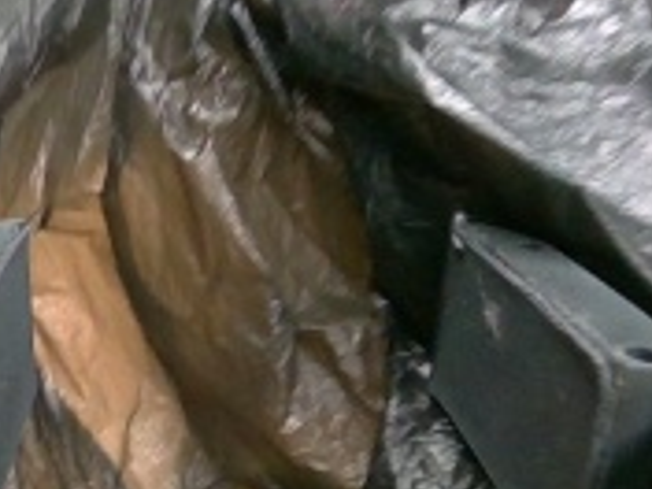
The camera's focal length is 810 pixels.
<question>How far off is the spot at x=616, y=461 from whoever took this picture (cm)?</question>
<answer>7.5</answer>
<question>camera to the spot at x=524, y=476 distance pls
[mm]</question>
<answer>86</answer>
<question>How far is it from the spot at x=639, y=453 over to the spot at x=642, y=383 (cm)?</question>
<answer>0.7</answer>
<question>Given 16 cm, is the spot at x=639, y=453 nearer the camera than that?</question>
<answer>yes</answer>
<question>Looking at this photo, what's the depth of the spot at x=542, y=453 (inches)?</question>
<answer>3.3</answer>
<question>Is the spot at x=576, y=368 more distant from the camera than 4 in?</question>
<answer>no</answer>
